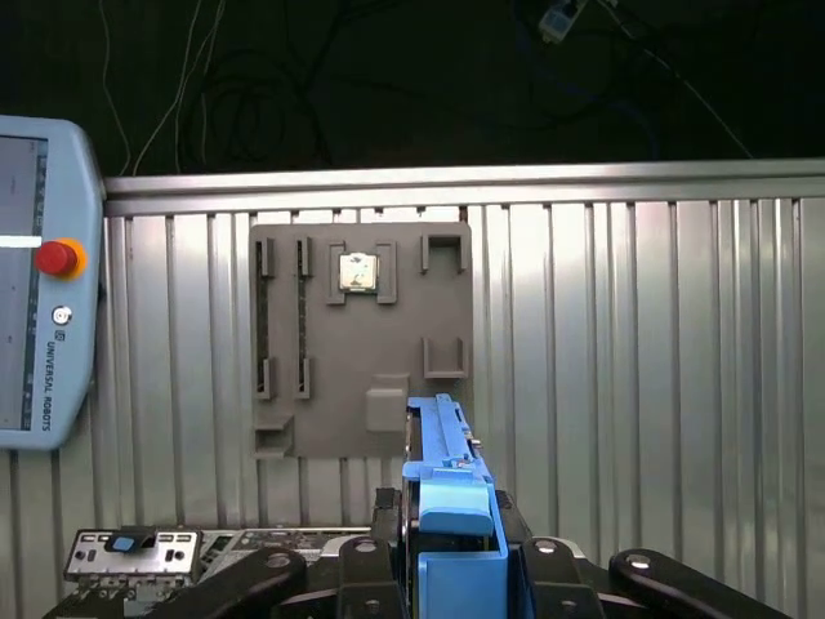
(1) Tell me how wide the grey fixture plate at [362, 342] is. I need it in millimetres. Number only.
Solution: 200
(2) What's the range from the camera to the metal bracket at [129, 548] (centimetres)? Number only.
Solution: 34.3
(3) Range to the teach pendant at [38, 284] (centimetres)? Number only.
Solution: 44.8
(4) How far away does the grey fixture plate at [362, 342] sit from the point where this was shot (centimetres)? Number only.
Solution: 47.4
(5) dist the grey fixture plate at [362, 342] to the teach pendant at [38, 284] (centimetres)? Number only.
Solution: 29.3
